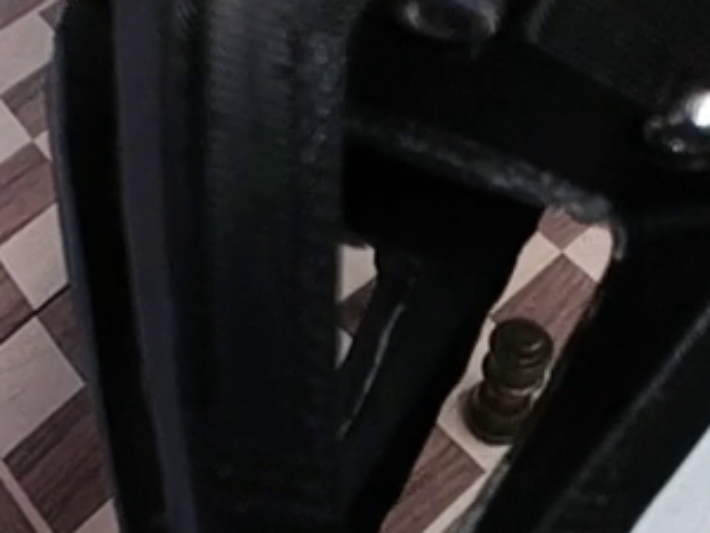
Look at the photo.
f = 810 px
Relative to the camera, point (110, 441) sits at a depth of 8.3 centimetres.
Measured from the camera, point (704, 415) is 6.0 centimetres away.
Measured in 3D, the distance from point (510, 242) to point (110, 441) is 5.6 centimetres.
Between point (514, 283) and point (704, 415), the distance is 15.9 centimetres.
Seen from the camera, point (510, 242) lies at a depth of 10.5 centimetres.
